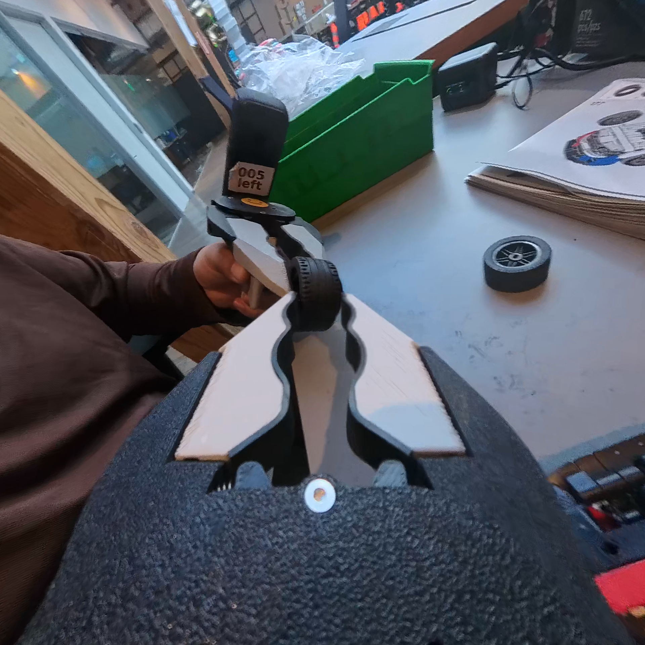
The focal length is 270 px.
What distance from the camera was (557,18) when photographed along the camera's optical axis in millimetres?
370

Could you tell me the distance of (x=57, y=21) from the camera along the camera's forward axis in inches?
133.11

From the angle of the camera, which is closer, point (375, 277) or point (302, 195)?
point (375, 277)

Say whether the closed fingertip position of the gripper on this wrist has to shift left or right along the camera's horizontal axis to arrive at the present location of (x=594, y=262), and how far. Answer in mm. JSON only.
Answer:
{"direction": "right", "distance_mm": 203}

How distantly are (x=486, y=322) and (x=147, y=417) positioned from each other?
224mm

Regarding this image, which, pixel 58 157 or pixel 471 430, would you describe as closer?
pixel 471 430

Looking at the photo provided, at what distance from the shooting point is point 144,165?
3.75 m

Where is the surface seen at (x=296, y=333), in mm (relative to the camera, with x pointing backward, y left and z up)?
(-302, 29, -13)

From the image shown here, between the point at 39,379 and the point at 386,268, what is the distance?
1.118ft

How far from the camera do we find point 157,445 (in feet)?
0.21

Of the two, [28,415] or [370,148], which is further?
[370,148]

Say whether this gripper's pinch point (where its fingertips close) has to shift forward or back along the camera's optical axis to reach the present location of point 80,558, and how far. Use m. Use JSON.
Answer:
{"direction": "back", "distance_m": 0.106}

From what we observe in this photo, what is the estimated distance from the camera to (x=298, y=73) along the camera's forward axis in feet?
2.07

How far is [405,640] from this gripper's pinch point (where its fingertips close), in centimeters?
13.0

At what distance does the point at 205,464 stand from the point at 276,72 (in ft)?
2.79

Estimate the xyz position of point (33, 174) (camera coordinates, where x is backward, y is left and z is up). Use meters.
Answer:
(-0.539, 0.577, 0.294)

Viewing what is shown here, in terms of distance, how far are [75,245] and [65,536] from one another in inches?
26.60

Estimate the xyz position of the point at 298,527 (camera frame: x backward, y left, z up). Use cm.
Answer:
(-4.7, 0.4, -3.6)

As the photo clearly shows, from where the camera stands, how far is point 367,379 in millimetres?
83

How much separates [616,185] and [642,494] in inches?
8.68

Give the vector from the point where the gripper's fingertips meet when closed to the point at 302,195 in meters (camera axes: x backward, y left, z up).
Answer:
(-0.256, 0.030, 0.178)

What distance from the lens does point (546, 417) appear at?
0.522ft

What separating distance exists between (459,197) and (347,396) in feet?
0.88

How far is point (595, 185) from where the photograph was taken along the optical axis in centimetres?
21.1

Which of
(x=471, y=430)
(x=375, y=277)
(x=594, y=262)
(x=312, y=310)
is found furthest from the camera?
(x=375, y=277)

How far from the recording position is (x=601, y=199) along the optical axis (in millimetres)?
204

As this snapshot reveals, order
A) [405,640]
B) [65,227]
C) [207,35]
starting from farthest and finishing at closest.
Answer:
[207,35] > [65,227] > [405,640]
